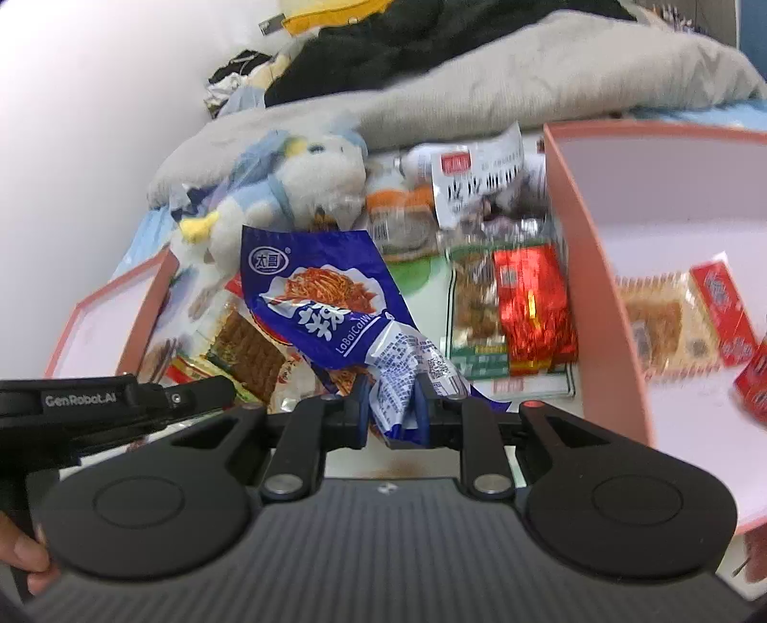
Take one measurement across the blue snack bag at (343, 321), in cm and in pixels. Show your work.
True span ≈ 5.2 cm
Edges: (309, 359), (388, 272)
Span in pixels = sqrt((388 - 309)^2 + (359 - 272)^2) = 118 px
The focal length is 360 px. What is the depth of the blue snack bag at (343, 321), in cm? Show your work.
Distance = focal length * true span / span in pixels = 360 * 5.2 / 118 = 15.9 cm
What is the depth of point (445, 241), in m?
0.321
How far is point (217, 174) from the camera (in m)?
0.613
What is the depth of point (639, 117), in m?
0.415
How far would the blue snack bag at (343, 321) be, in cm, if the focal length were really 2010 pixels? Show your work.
Distance = focal length * true span / span in pixels = 2010 * 5.2 / 118 = 88.6 cm
